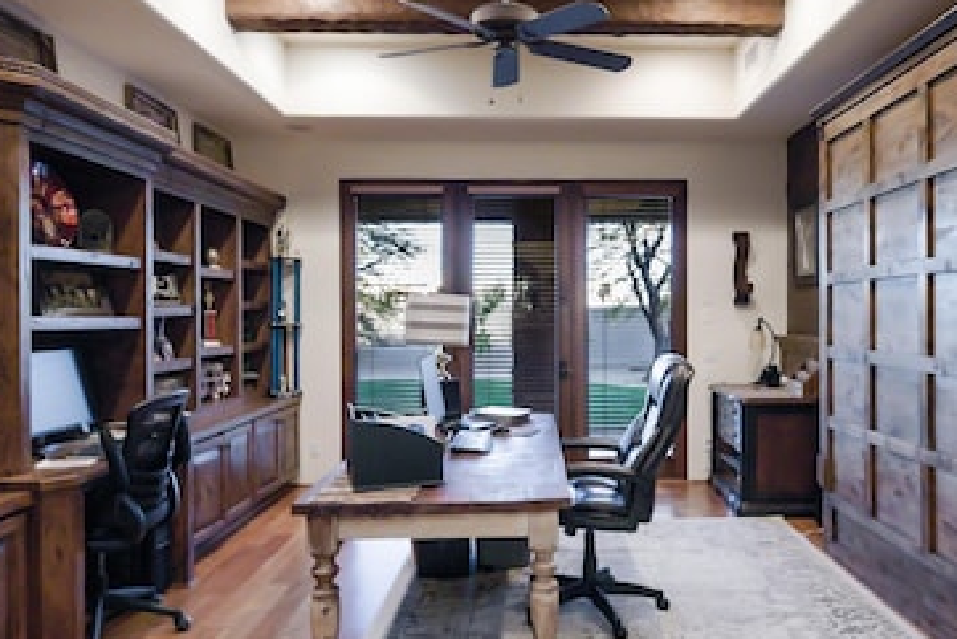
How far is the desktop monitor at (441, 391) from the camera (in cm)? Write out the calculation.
Endpoints: (437, 348), (448, 424)
Actual size ~ 37.0 cm
Apparent size = sqrt((448 - 437)**2 + (424 - 348)**2) = 77 px
Focal length ~ 730 px
Depth = focal length * actual size / apparent size = 730 * 37.0 / 77 = 350.8 cm
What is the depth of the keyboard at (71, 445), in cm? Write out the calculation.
Endpoints: (41, 453), (99, 443)
Actual size ~ 25.5 cm
Apparent size = sqrt((99 - 41)**2 + (453 - 443)**2) = 59 px
Depth = focal length * actual size / apparent size = 730 * 25.5 / 59 = 315.5 cm
